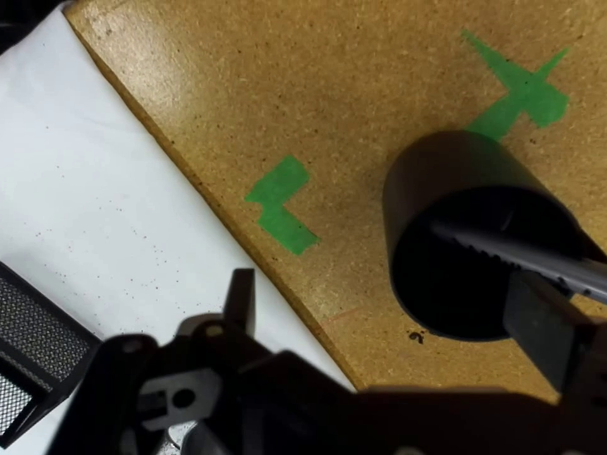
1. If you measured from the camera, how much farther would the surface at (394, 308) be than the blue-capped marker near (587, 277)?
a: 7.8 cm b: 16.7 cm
b
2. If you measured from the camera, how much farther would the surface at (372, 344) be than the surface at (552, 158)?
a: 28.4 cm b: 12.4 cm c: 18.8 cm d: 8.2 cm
d
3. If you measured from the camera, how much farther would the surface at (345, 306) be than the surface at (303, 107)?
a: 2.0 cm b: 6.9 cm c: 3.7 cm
b
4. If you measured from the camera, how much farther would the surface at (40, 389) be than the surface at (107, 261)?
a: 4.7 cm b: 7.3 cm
b
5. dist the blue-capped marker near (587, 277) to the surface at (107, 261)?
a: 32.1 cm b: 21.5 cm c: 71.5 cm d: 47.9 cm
a
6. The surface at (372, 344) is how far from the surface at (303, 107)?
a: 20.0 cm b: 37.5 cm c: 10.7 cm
a
